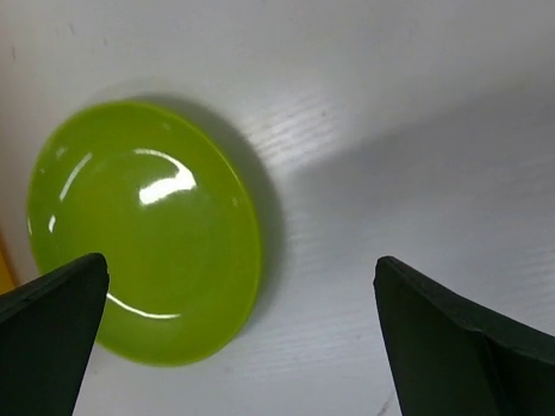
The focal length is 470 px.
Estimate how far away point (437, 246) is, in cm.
21.8
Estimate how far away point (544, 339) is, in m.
0.082
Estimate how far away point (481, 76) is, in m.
0.197
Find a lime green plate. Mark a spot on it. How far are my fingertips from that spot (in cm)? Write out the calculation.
Where the fingertips would meet: at (238, 265), depth ≈ 14.9 cm
Lime green plate: at (131, 185), depth ≈ 26.1 cm
Forward = object depth - fingertip depth = 26.1 - 14.9 = 11.2 cm
Right of the fingertips ≈ -6.4 cm
Down from the fingertips ≈ -3.0 cm
Straight-line distance = √(forward² + right² + down²) = √(11.2² + (-6.4)² + (-3.0)²) = 13.2 cm
